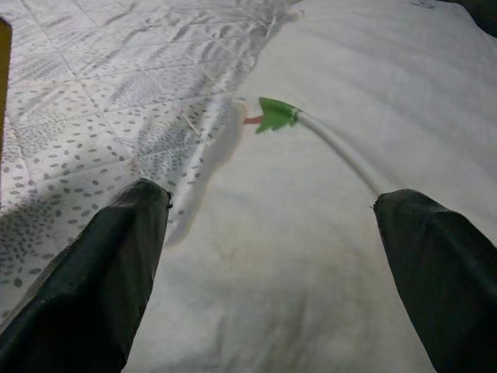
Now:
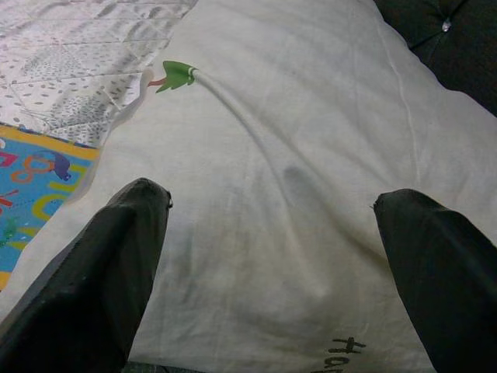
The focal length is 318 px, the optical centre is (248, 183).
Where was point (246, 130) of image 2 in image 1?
[364, 182]
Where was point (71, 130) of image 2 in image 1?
[156, 157]
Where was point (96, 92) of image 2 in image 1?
[176, 117]
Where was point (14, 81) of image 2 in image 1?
[105, 110]
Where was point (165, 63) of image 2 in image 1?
[261, 99]
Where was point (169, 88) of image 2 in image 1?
[269, 129]
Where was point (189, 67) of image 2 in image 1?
[293, 108]
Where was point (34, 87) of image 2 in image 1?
[123, 114]
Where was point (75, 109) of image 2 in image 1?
[159, 136]
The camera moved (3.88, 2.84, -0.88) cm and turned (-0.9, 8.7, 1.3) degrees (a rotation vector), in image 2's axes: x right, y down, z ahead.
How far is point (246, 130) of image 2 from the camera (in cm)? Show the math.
Match in image 1: (364, 182)
Lens distortion: small
Corrected for the turn = (364, 182) rotated by (0.9, -8.7, -1.3) degrees = (312, 175)
Parallax in x = 312 − 246 = 66 px
Pixels from centre = 312 − 248 = 64 px
Depth = (focal length × move right − pixels from centre × move ahead) ÷ parallax = (318 × 3.88 − 64 × (-0.88)) ÷ 66 = (1233.84 − (-56.32)) ÷ 66 = 1290.16 ÷ 66 = 19.5 cm
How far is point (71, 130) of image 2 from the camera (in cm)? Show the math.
Match in image 1: (156, 157)
Lens distortion: small
Corrected for the turn = (156, 157) rotated by (0.9, -8.7, -1.3) degrees = (100, 153)
Parallax in x = 100 − 71 = 29 px
Pixels from centre = 100 − 248 = -148 px
Depth = (focal length × move right − pixels from centre × move ahead) ÷ parallax = (318 × 3.88 − (-148) × (-0.88)) ÷ 29 = (1233.84 − 130.24) ÷ 29 = 1103.6 ÷ 29 = 38.1 cm
